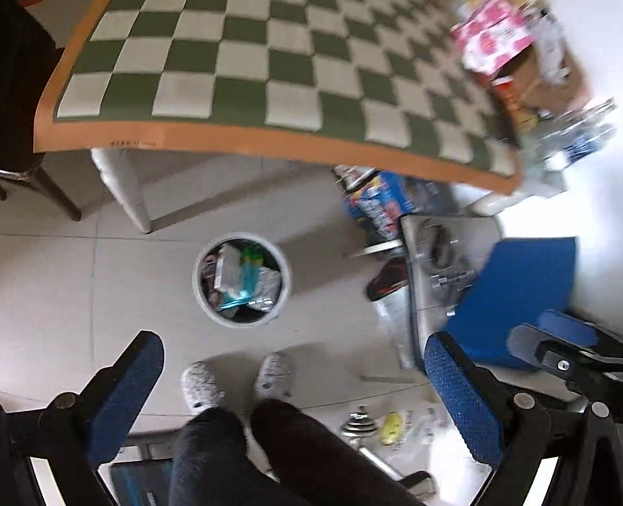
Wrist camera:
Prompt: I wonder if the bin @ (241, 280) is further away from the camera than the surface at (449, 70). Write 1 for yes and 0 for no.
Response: 1

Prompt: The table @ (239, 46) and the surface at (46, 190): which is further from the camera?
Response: The surface at (46, 190)

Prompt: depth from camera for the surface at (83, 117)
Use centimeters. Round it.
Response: 29 cm

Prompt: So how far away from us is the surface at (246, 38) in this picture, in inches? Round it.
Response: 15 in

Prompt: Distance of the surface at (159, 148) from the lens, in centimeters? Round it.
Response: 35 cm

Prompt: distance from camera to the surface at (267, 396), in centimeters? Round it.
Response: 91 cm

